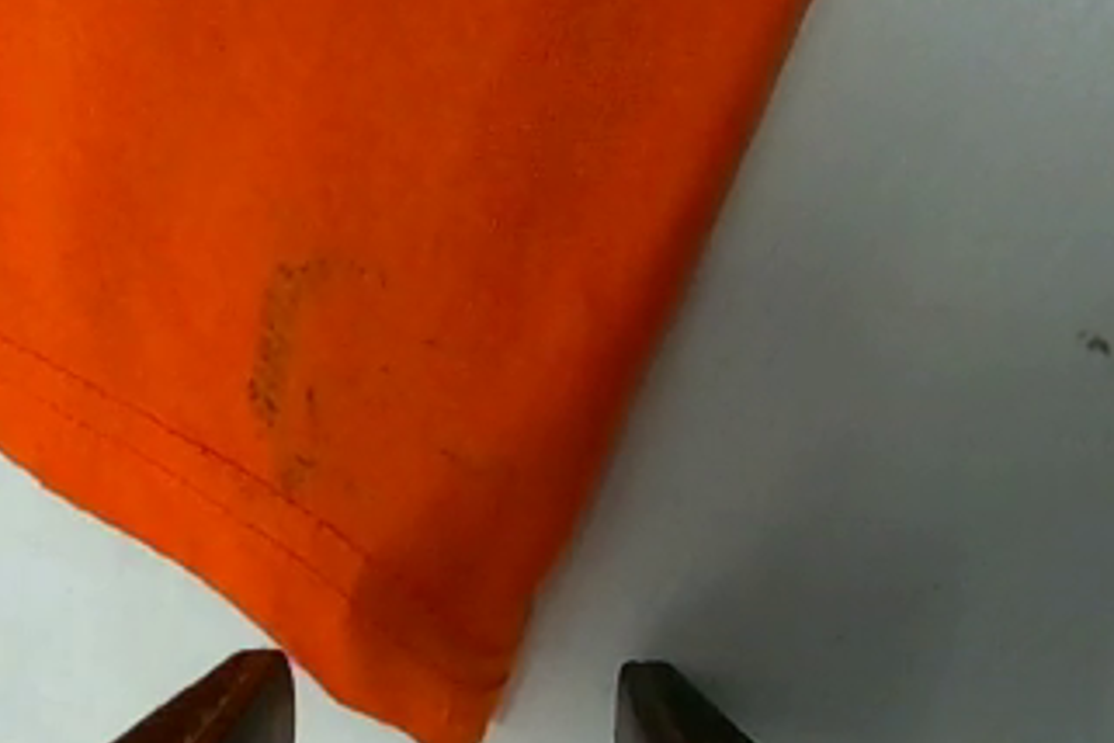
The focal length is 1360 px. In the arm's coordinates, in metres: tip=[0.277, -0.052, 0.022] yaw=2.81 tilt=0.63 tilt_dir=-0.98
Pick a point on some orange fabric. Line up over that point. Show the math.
Orange fabric: pixel (244, 78)
Going straight down, the gripper lands at: (487, 654)
Gap right in the image ≈ -0.026 m
Gap up in the image ≈ 0.061 m
Image right, in the arm's axes = (cos(yaw), sin(yaw)) = (cos(2.81), sin(2.81)) = (-0.946, 0.326)
Image up, in the arm's axes = (-sin(yaw), cos(yaw)) = (-0.326, -0.946)
Move = gap right * image right + gap up * image up = -0.026 * (-0.946, 0.326) + 0.061 * (-0.326, -0.946) = (0.005, -0.066) m
Goal = tip + move = (0.277, -0.052) + (0.005, -0.066) = (0.282, -0.118) m
Length of the move = sqrt(0.005^2 + (-0.066)^2) = 0.066 m
Lined up before the move (within 0.02 m)? 0.066 >= 0.02, so no
